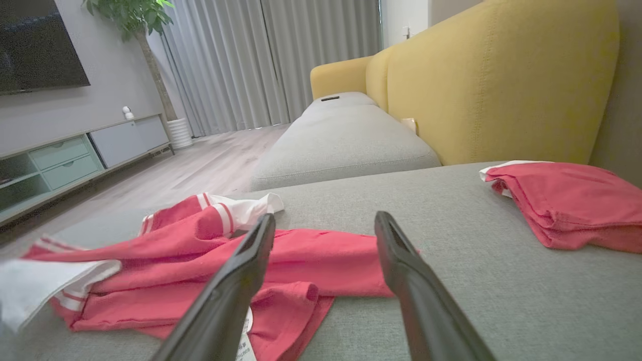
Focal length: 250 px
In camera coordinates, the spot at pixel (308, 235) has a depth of 25.7cm.
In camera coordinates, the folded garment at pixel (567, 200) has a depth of 24.9cm.
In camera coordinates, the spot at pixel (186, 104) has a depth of 382.0cm.
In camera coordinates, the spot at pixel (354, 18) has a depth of 320.2cm.
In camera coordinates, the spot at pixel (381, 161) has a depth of 65.9cm.
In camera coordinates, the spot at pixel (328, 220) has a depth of 33.0cm.
